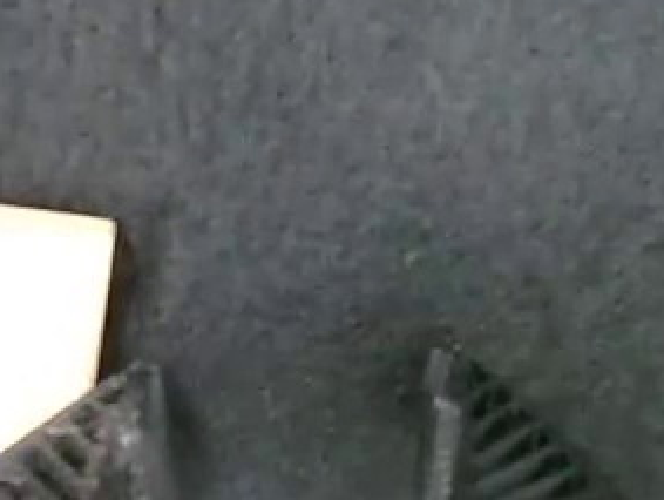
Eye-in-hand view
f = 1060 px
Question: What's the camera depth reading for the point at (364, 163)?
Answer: 0.116 m

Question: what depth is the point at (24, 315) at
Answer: 0.110 m

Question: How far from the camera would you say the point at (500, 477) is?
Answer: 0.103 m

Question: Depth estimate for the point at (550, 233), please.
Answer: 0.121 m

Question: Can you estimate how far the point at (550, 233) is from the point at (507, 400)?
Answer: 0.020 m

